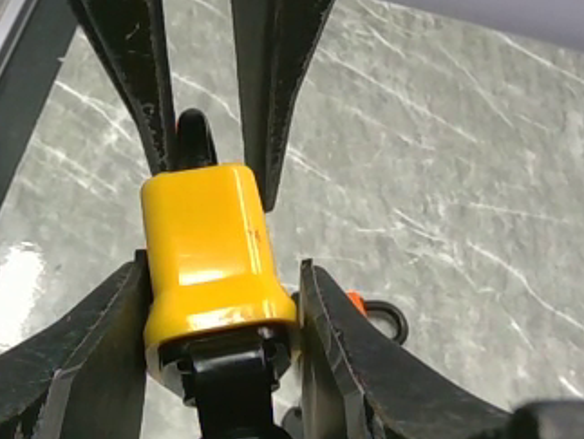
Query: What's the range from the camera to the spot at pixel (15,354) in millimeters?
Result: 94 millimetres
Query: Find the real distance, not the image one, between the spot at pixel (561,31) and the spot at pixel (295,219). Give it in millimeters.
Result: 355 millimetres
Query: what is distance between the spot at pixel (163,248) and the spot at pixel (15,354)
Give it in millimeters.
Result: 40 millimetres
